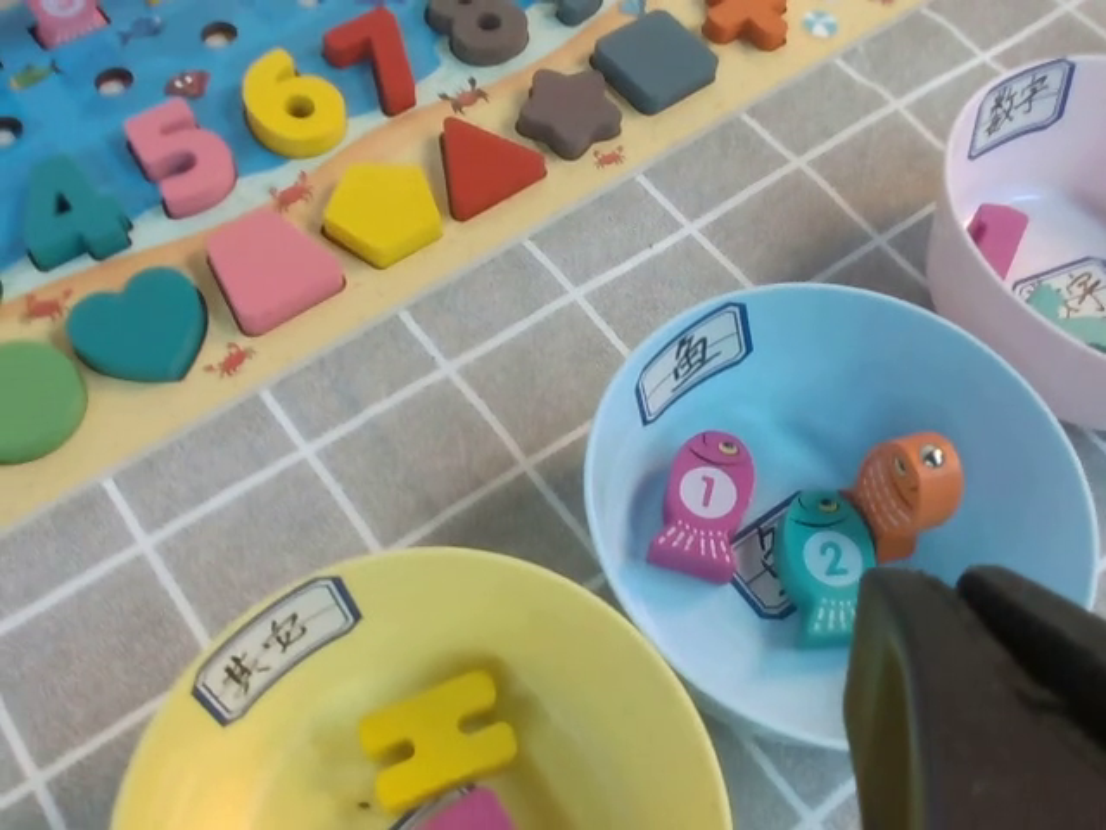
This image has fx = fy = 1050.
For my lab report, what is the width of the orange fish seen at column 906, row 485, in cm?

Roughly 2.9 centimeters.

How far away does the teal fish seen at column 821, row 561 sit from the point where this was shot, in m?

Roughly 0.272 meters.

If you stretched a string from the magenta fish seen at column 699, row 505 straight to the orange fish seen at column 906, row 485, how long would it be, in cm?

Roughly 5.2 centimeters.

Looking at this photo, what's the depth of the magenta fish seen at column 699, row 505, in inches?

Roughly 10.9 inches.

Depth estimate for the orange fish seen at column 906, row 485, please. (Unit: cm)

Roughly 25.9 centimeters.

